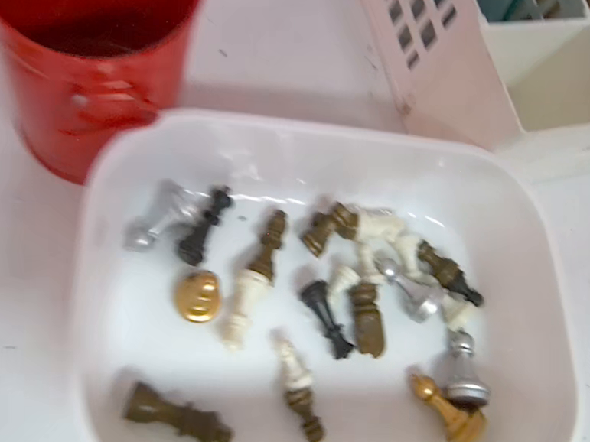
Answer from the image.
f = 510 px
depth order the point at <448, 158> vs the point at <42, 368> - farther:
The point at <448, 158>
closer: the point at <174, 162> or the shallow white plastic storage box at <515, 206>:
The point at <174, 162>
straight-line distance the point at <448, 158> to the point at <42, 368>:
241 mm
